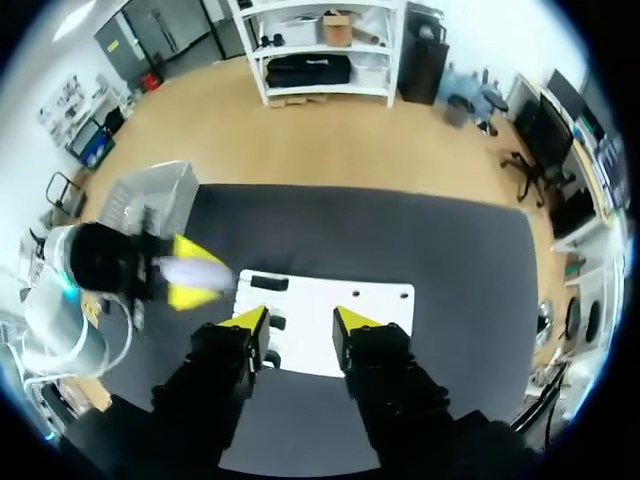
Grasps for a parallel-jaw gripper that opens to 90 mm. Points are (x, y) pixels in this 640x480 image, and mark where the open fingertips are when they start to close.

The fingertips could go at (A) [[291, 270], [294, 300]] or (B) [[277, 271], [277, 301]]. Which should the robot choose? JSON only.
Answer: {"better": "B", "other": "slips"}

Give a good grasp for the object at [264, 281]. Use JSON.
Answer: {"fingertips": [[269, 296], [272, 272]]}

